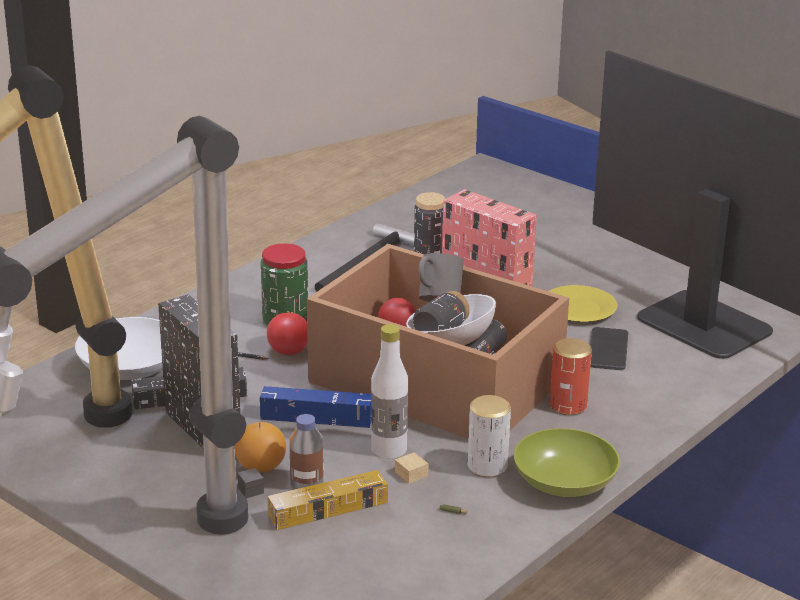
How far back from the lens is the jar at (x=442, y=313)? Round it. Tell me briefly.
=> Roughly 272 cm from the viewpoint.
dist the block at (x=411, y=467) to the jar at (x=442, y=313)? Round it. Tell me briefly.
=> Approximately 29 cm.
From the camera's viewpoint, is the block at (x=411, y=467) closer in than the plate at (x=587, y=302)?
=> Yes.
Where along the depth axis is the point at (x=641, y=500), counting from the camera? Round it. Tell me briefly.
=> Somewhere near 385 cm.
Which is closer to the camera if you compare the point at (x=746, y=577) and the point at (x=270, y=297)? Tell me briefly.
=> The point at (x=270, y=297), I think.
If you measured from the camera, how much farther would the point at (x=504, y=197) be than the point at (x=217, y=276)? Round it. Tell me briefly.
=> Roughly 130 cm.
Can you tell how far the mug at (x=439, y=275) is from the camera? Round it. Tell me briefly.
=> I'd estimate 283 cm.
